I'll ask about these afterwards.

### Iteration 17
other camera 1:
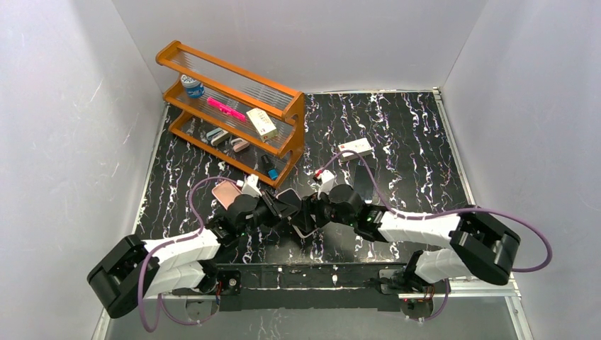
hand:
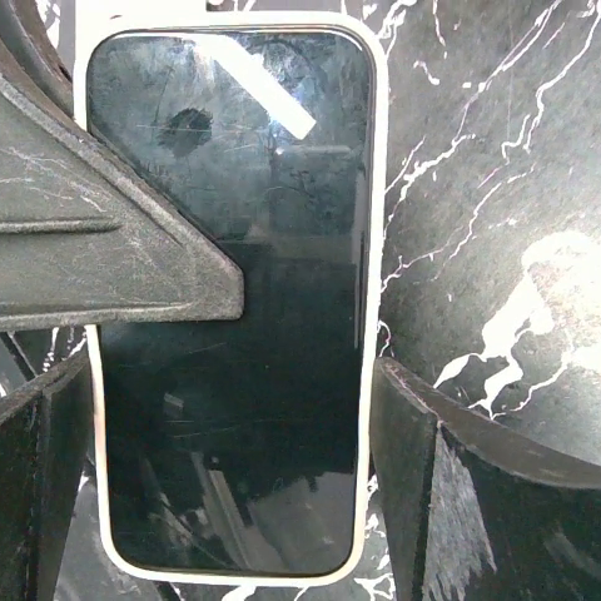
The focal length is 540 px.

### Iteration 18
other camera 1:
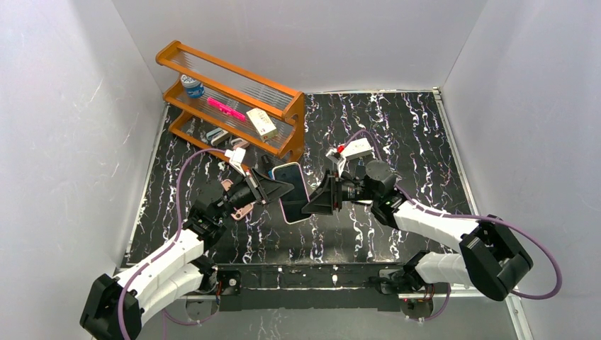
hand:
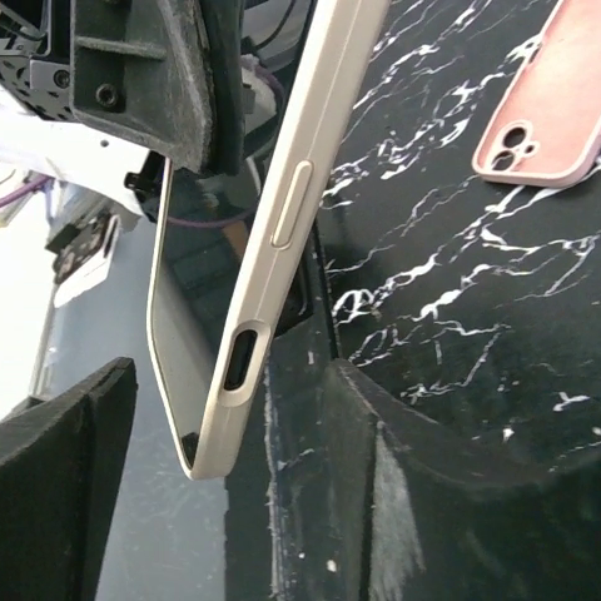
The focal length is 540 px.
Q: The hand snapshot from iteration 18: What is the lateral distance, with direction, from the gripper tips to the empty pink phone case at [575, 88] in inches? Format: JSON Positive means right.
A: {"right_in": 8.4}

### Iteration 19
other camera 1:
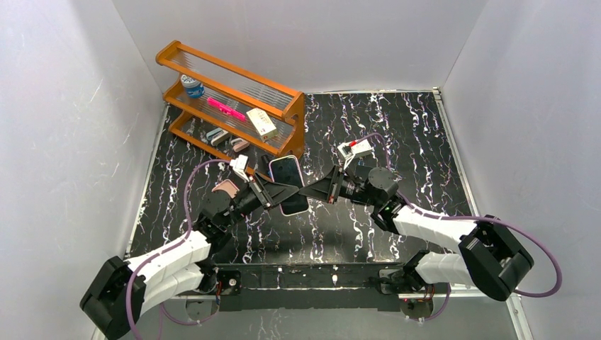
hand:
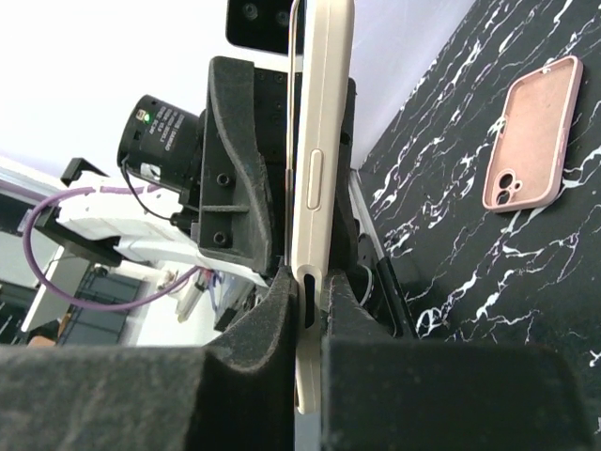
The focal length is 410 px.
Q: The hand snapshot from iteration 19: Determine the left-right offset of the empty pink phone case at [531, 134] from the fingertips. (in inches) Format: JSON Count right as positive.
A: {"right_in": 7.8}
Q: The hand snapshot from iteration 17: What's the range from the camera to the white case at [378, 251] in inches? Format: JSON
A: {"result_in": 5.2}
